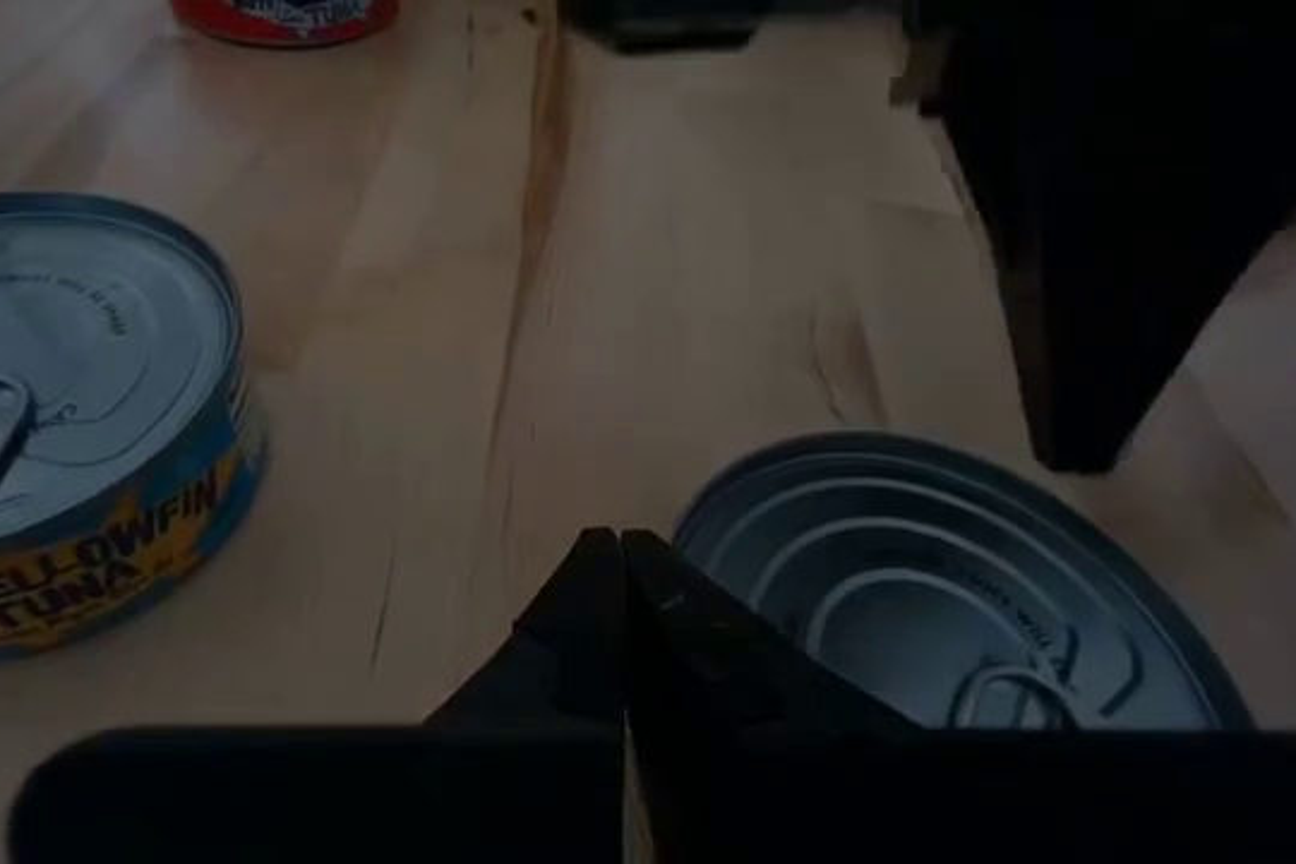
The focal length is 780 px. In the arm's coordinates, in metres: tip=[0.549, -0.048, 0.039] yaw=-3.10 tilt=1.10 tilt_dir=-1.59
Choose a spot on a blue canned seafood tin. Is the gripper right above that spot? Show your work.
Blue canned seafood tin: pixel (25, 430)
Going straight down, the gripper lands at: (600, 682)
Error right in the picture: about -0.093 m
Error up in the picture: about 0.022 m
Picture right, in the arm's axes = (cos(yaw), sin(yaw)) = (cos(-3.10), sin(-3.10)) = (-0.999, -0.042)
Picture up, in the arm's axes = (-sin(yaw), cos(yaw)) = (0.042, -0.999)
Move = error right * picture right + error up * picture up = -0.093 * (-0.999, -0.042) + 0.022 * (0.042, -0.999) = (0.094, -0.018) m
Goal = tip + move = (0.549, -0.048) + (0.094, -0.018) = (0.643, -0.066) m
Distance to move = sqrt(0.094^2 + (-0.018)^2) = 0.096 m
Lined up (within 0.02 m)? 0.096 >= 0.02, so no
